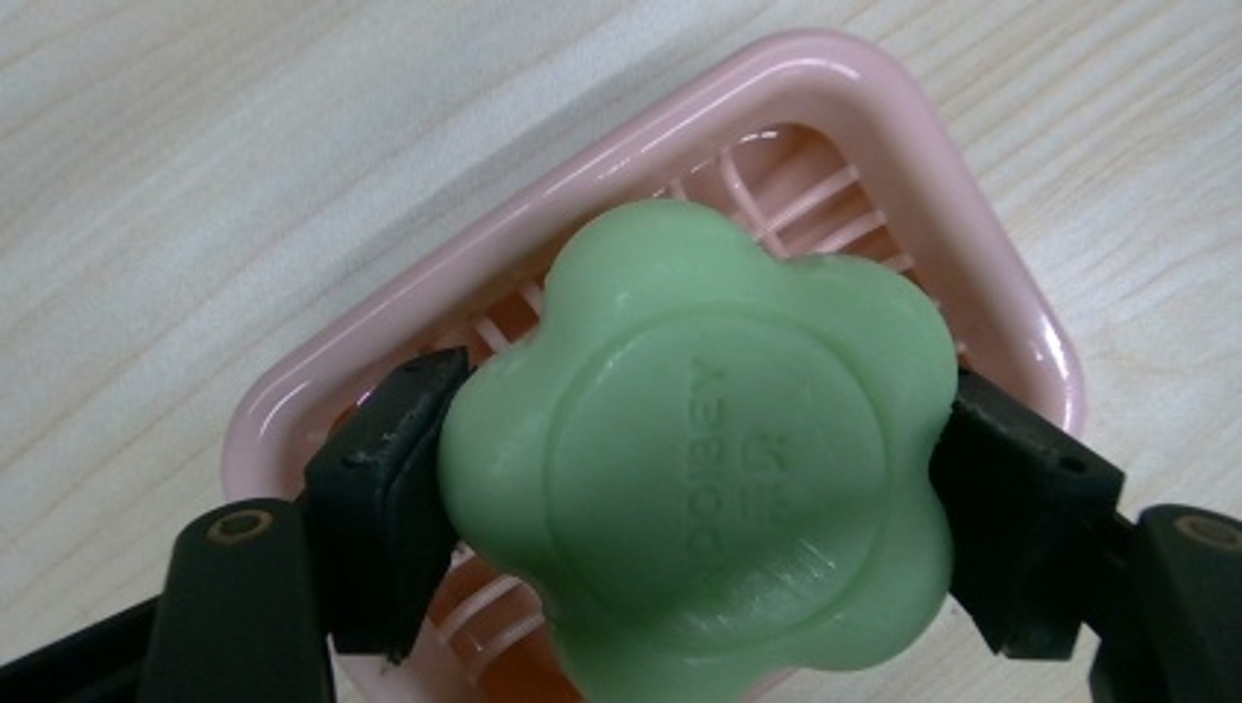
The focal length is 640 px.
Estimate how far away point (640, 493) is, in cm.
7.1
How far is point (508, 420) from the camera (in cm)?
7.2
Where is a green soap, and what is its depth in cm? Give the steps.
Position in the image: (686, 446)
Opposite edges: (440, 452), (930, 452)
Size in the image = 930 - 440 = 490 px
True size ≈ 5.8 cm
Depth = focal length · true size / size in the image = 640 · 5.8 / 490 = 7.6 cm
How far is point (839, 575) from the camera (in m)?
0.073
